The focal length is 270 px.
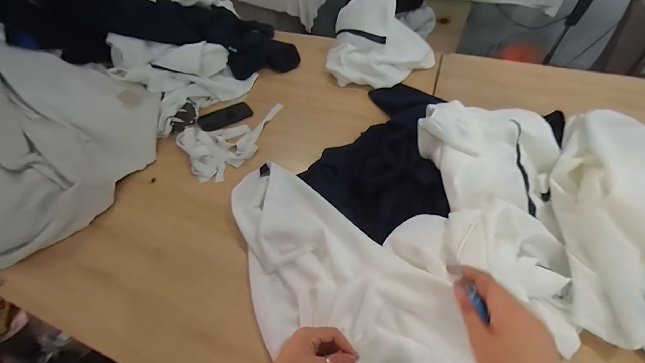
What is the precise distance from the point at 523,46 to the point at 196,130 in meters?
2.35

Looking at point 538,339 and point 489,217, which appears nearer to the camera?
point 538,339

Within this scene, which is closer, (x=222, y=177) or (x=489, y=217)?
(x=489, y=217)

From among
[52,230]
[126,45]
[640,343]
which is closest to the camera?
[640,343]

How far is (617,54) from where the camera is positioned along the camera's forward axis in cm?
142.3

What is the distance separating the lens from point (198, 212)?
60.6 cm

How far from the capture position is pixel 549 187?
53.3cm

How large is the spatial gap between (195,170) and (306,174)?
0.28 meters

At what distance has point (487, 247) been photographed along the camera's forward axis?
38.7cm

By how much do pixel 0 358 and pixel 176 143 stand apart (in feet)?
1.97

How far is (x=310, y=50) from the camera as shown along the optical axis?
101.3 centimetres

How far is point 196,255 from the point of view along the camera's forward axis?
56.8cm

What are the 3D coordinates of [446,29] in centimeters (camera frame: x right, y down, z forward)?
(84.2, -103.2, 184.5)

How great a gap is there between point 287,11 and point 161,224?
161.3 cm

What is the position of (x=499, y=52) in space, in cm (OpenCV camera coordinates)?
(137.0, -100.2, 210.5)

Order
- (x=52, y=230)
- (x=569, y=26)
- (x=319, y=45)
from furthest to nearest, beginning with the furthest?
(x=569, y=26) → (x=319, y=45) → (x=52, y=230)

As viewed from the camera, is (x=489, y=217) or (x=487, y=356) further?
(x=489, y=217)

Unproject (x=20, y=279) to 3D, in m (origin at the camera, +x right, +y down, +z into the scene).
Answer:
(-0.570, 0.184, 0.513)

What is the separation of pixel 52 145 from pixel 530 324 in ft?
3.00

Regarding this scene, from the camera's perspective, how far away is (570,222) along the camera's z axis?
47.3cm

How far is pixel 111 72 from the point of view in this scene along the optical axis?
711mm

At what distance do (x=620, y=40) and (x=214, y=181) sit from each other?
81.35 inches

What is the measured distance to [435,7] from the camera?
1.73 metres
